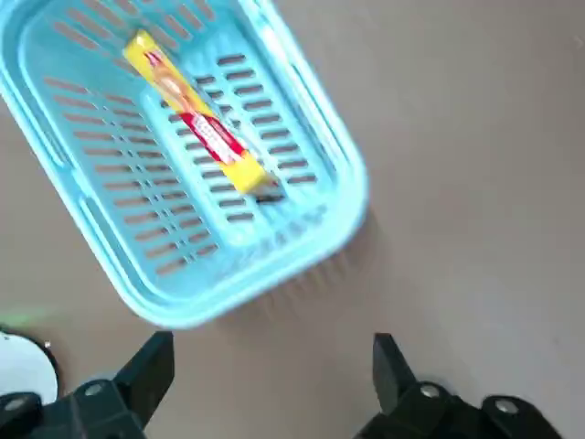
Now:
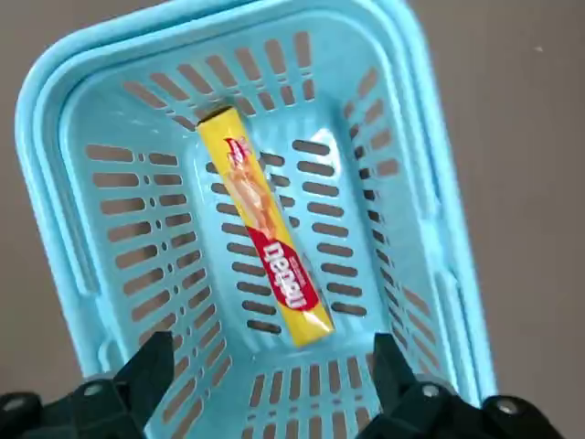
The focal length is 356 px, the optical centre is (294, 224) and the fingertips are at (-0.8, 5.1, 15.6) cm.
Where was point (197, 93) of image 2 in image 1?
[113, 27]
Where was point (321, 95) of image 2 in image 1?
[220, 11]
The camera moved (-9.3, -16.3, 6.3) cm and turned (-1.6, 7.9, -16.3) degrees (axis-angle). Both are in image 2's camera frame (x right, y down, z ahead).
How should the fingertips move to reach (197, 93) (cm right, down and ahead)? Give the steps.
Match in image 1: (113, 27)
Lens distortion: small
With the camera's turn undone = (113, 27) rotated by (1.6, -7.9, 16.3) degrees = (115, -56)
Parallax in y = -56 - 93 = -149 px
Pixels from centre = -56 - 224 = -280 px
Depth = (focal length * move down - pixels from centre * move ahead) / parallax = (356 * (-16.3) - (-280) * 6.3) / (-149) = (-5802.8 - (-1764)) / (-149) = -4038.8 / (-149) = 27.1 cm
Right of the camera = (x - centre x) * depth / focal length = (197 - 294) * 27.1 / 356 = -7.4 cm
Down from the camera = (y - centre y) * depth / focal length = (93 - 224) * 27.1 / 356 = -10.0 cm
Offset = (right, down, depth) - fingertips = (-7.4, -10.0, 27.1) - (-0.8, 5.1, 15.6) = (-6.6, -15.1, 11.5) cm
Between the fingers? no
